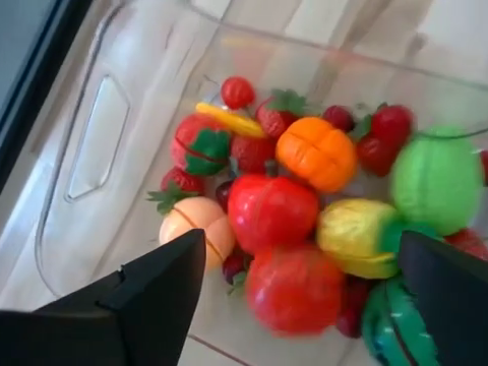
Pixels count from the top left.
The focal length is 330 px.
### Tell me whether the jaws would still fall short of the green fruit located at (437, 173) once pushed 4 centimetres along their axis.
yes

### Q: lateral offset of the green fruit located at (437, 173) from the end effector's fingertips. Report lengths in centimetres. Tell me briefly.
8.2 centimetres right, roughly.

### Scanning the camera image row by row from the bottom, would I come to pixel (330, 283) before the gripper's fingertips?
Yes.

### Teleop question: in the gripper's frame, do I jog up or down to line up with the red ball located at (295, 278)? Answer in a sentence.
Move down.

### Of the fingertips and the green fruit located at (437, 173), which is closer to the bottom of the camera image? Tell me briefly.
The fingertips are closer to the bottom edge than the green fruit located at (437, 173).

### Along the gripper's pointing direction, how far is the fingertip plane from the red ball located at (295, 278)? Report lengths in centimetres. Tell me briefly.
Approximately 5.9 centimetres.

